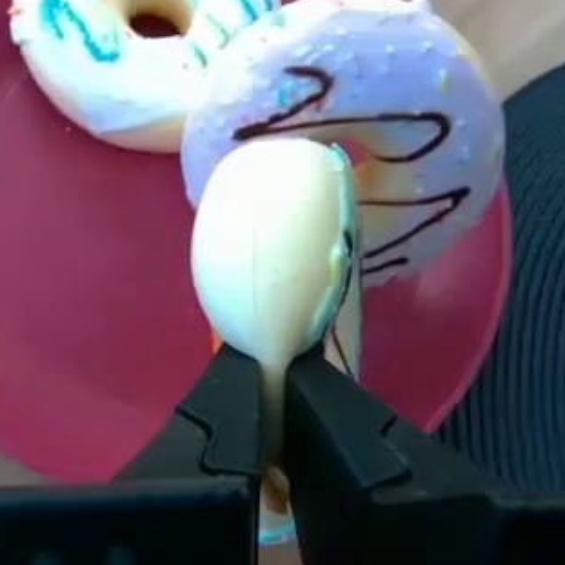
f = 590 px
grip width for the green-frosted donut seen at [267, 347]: 1.0 inches
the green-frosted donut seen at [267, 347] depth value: 3.7 inches
